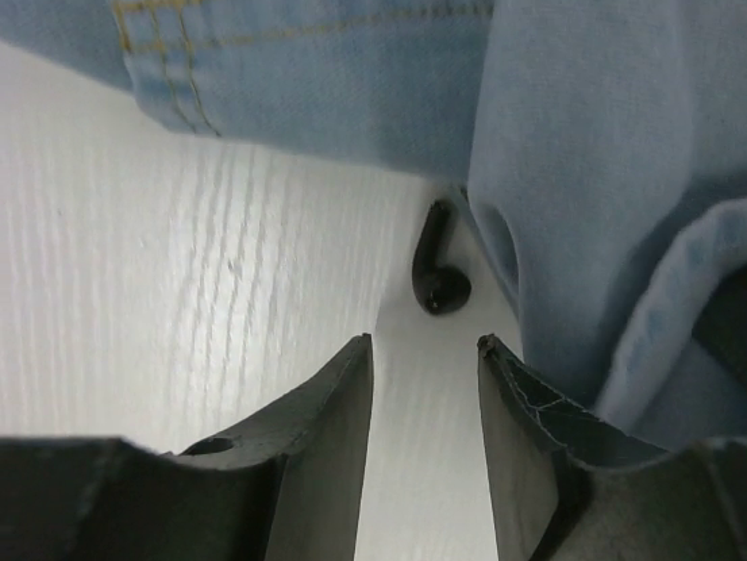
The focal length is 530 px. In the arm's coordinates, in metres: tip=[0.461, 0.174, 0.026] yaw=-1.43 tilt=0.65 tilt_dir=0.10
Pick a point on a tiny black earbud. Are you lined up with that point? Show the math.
Tiny black earbud: at (442, 288)
Spot straight below the gripper: (424, 330)
Offset right in the picture ≈ 0.005 m
Offset up in the picture ≈ 0.013 m
Picture right, in the arm's axes = (cos(yaw), sin(yaw)) = (cos(-1.43), sin(-1.43)) = (0.140, -0.990)
Picture up, in the arm's axes = (-sin(yaw), cos(yaw)) = (0.990, 0.140)
Move = offset right × picture right + offset up × picture up = 0.005 × (0.140, -0.990) + 0.013 × (0.990, 0.140) = (0.014, -0.003) m
New position = tip + move = (0.461, 0.174) + (0.014, -0.003) = (0.475, 0.171) m
Distance to move = √(0.014² + (-0.003)²) = 0.014 m
Lined up (within 0.02 m)? 0.014 < 0.02, so yes
